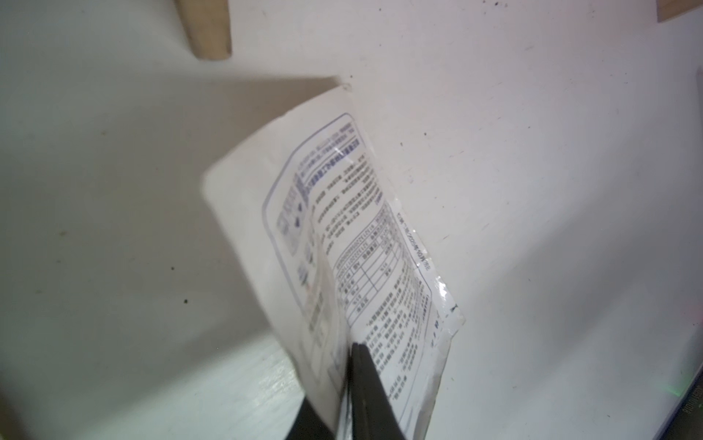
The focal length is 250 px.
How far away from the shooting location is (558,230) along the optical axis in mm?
182

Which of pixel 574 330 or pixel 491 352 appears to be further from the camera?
pixel 574 330

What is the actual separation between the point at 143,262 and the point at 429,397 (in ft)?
0.53

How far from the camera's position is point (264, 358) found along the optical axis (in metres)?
0.11

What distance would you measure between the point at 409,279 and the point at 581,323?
0.18 meters

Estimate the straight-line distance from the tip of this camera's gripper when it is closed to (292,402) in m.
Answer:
0.05

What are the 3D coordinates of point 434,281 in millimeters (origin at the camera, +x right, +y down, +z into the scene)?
(50, 35, 142)

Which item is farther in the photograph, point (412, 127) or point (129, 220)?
point (412, 127)

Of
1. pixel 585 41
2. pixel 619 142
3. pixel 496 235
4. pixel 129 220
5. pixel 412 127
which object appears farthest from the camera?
pixel 619 142

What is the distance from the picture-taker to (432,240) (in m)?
0.14

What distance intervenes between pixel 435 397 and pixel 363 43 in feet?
0.62

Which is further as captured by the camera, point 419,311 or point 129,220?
point 419,311

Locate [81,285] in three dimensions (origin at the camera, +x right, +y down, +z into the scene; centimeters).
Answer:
(-9.3, 2.2, 8.6)

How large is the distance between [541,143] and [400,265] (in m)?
0.13

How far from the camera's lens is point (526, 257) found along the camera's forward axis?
0.561 feet

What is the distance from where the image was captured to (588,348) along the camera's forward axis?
0.682ft

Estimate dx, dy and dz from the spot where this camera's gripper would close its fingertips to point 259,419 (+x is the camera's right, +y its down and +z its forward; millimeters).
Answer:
(-41, 37, 18)

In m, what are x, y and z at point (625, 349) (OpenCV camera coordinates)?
(0.264, 0.117, 0.233)

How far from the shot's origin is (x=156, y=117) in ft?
0.30

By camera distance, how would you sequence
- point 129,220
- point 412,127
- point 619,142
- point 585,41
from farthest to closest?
point 619,142 → point 585,41 → point 412,127 → point 129,220

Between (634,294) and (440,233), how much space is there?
242 millimetres

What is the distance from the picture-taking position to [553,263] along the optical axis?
18.2 centimetres

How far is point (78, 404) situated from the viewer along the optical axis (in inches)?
3.49

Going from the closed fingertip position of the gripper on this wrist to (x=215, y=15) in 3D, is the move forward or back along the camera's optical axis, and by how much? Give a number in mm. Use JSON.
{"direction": "back", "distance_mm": 20}

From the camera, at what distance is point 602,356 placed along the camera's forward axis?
21.8 centimetres

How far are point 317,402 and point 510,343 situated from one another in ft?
0.54

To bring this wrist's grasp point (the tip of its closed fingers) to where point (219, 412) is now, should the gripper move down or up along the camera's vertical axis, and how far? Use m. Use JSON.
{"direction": "down", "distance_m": 0.029}
